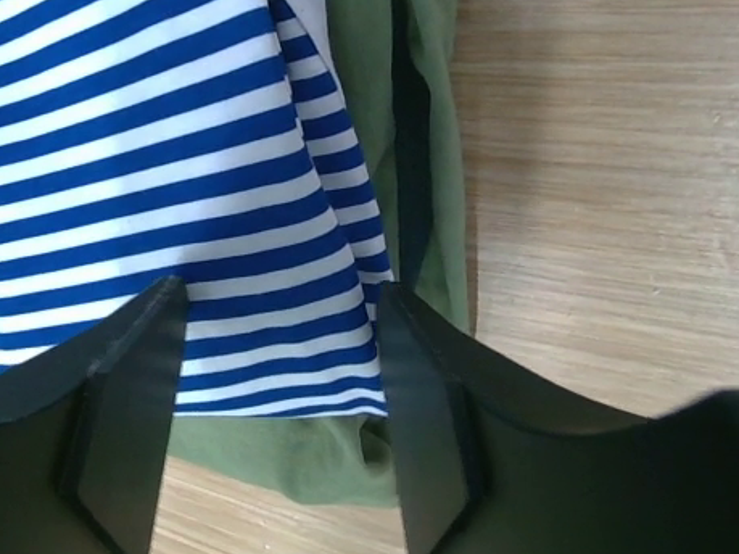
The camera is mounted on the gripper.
### Is it a move to the right to line the TCP up with the green cloth at <316, 459>? (yes/no)
yes

### Give the lateral move that would center the gripper on the striped cloth at <37, 47>. A rough figure will do.
left 6 cm

### How deep is the striped cloth at <37, 47> relative to the fingertips, in the gripper's pointing direction? A rough figure will do.
4 cm

### Tell me the distance from the viewpoint to the green cloth at <316, 459>. A rough figure will do.
20 cm

